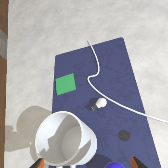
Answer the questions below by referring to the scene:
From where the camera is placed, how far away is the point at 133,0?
46.2 centimetres

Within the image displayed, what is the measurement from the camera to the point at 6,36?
1.58 metres

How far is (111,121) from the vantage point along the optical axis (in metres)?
0.28

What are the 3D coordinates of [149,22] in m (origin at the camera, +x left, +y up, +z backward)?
(-0.187, 0.170, -0.388)

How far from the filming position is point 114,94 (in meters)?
0.30

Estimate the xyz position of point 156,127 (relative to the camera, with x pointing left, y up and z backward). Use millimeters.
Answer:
(-138, -85, -244)

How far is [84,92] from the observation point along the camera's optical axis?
1.089 ft

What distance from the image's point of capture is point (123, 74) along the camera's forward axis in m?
0.33

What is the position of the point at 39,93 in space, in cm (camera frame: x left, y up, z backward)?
(12.6, -2.8, -37.6)

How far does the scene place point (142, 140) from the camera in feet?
0.78

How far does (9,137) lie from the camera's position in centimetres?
32.9

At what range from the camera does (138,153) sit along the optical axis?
0.23 metres
